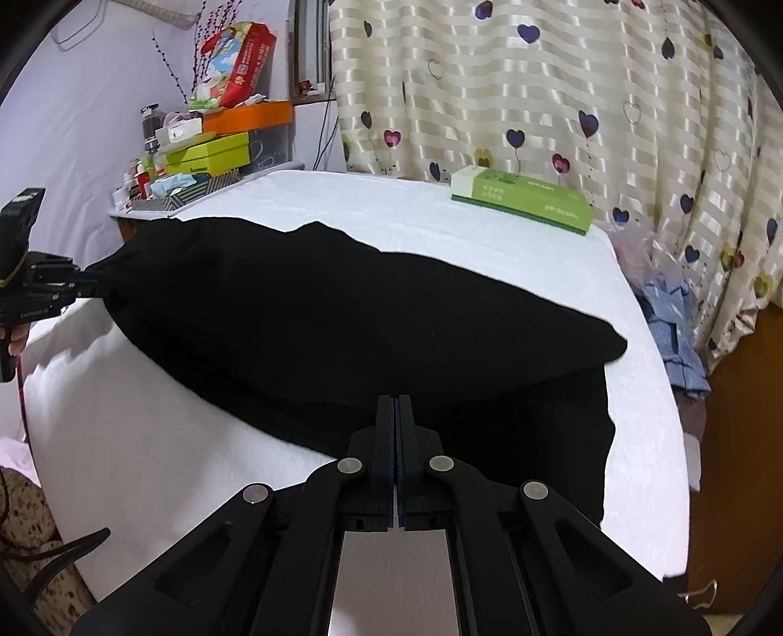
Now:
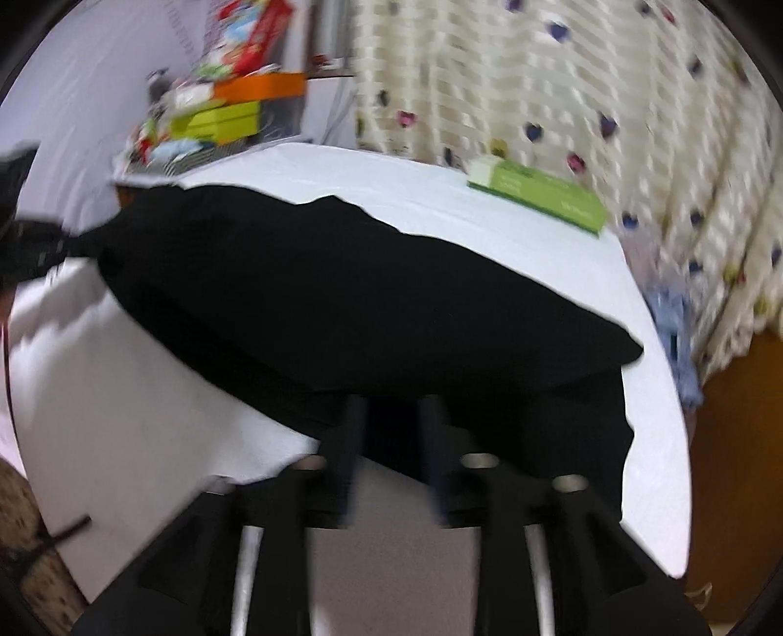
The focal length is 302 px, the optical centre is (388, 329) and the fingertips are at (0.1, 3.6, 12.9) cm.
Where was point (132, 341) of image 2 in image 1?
[137, 367]
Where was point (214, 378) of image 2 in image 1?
[208, 398]
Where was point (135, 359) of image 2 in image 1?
[139, 383]
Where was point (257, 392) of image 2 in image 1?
[250, 408]
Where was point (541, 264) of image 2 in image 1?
[524, 270]
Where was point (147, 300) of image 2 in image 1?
[150, 331]
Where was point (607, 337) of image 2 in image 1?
[589, 335]
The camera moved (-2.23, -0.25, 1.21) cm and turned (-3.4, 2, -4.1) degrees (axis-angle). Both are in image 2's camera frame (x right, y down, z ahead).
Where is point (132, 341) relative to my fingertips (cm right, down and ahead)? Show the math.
In image 1: (137, 367)
Lens distortion: too large to triangulate
Depth by eye ≈ 15.7 cm
Right of the camera ≈ -18.3 cm
Down from the camera ≈ 0.9 cm
Offset = (right, down, depth) − fingertips = (-18.3, 0.9, 15.7) − (0.1, 3.6, 12.9) = (-18.4, -2.7, 2.8) cm
Between the fingers? no
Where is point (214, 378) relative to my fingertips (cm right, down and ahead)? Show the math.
In image 1: (208, 398)
Lens distortion: too large to triangulate
Depth by eye ≈ 14.4 cm
Right of the camera ≈ -9.6 cm
Down from the camera ≈ 2.7 cm
Offset = (right, down, depth) − fingertips = (-9.6, 2.7, 14.4) − (0.1, 3.6, 12.9) = (-9.7, -0.9, 1.5) cm
Between the fingers? no
